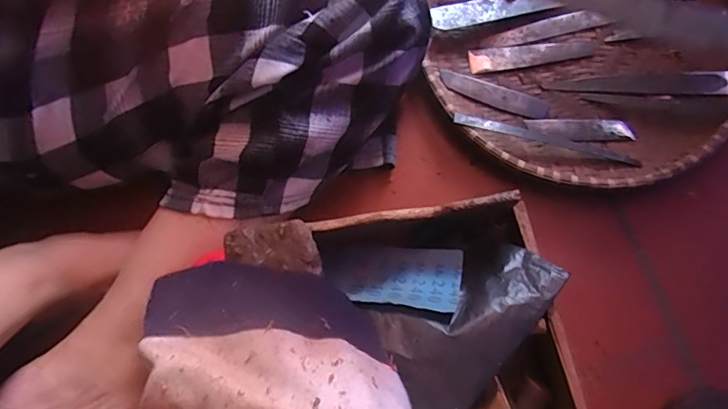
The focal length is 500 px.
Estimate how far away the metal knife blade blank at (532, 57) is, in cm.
52.0
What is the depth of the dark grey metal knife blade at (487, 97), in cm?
50.7
